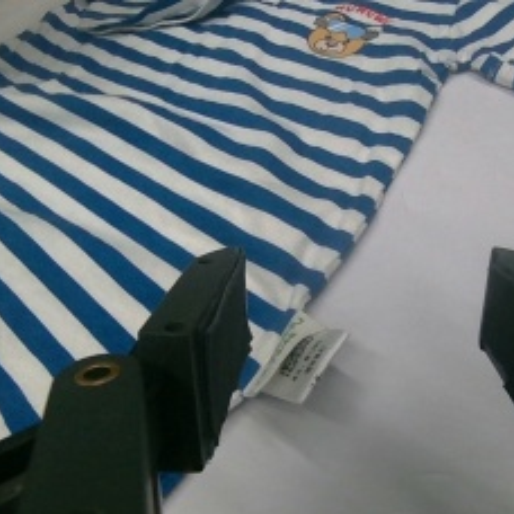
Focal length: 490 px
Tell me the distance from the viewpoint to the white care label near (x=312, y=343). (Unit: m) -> About 0.141 m
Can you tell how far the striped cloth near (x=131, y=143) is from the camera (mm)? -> About 224 mm
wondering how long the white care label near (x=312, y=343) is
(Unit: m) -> About 0.025 m
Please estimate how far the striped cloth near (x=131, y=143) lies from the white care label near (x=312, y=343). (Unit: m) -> About 0.143 m
